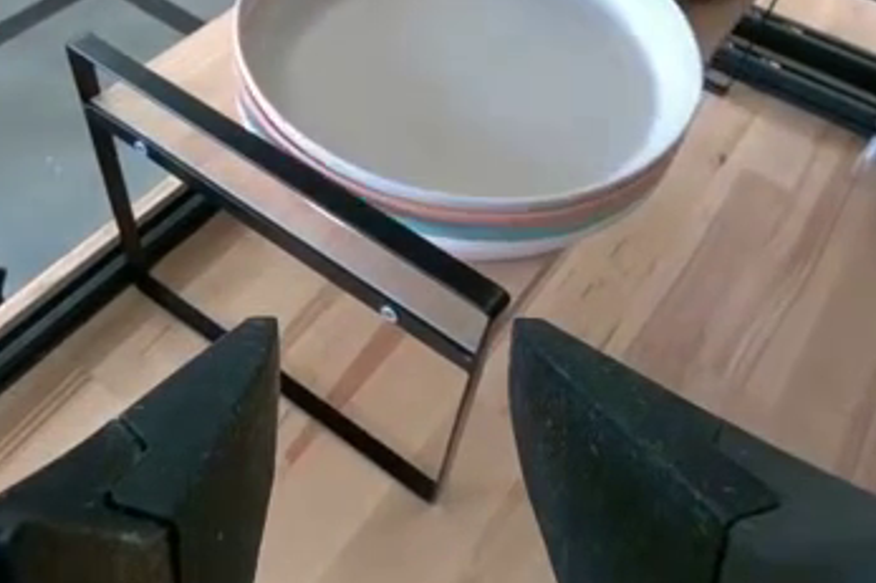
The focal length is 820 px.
the round off-white matte plate @ (468, 59) depth value: 0.354 m.
the round off-white matte plate @ (468, 59) offset left or right: Right 0.048 m.
